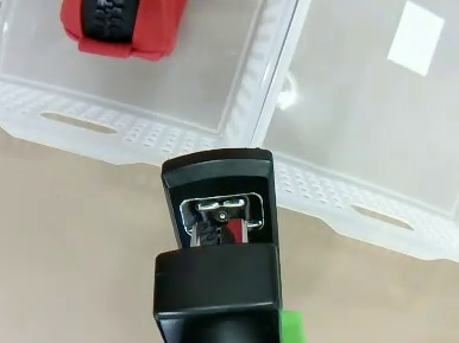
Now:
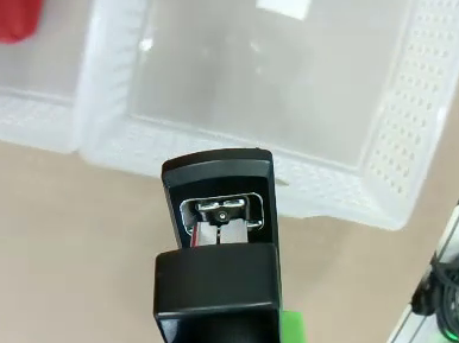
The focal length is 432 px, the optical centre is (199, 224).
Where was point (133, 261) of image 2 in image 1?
hidden
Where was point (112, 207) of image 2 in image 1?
hidden
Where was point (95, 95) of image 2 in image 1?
[258, 131]
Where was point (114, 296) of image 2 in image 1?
hidden
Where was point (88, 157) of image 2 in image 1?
hidden
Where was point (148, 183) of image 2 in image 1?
hidden
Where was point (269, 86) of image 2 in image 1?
[388, 133]
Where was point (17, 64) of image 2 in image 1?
[141, 81]
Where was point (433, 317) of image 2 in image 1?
out of view
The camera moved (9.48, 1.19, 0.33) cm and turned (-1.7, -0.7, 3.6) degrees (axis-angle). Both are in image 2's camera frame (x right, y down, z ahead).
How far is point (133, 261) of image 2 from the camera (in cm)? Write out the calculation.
In image 1: hidden, so can't triangulate
Estimated depth ≈ 37.0 cm
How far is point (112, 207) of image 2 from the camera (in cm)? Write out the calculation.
In image 1: hidden, so can't triangulate
Estimated depth ≈ 34.9 cm
